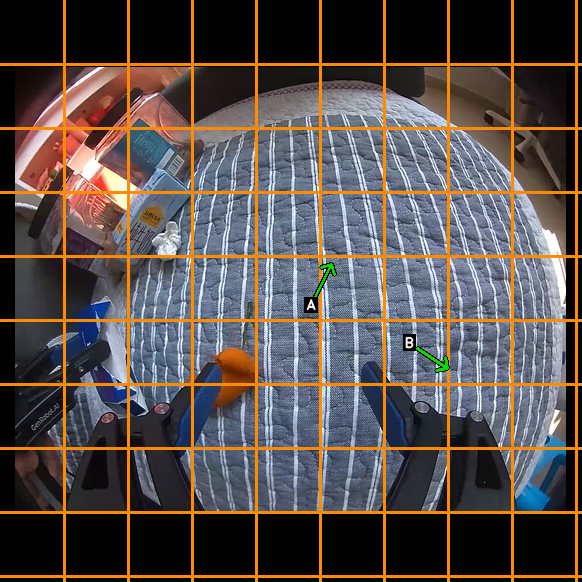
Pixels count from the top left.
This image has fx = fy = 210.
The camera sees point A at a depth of six inches.
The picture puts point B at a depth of five inches.
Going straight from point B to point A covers five inches.
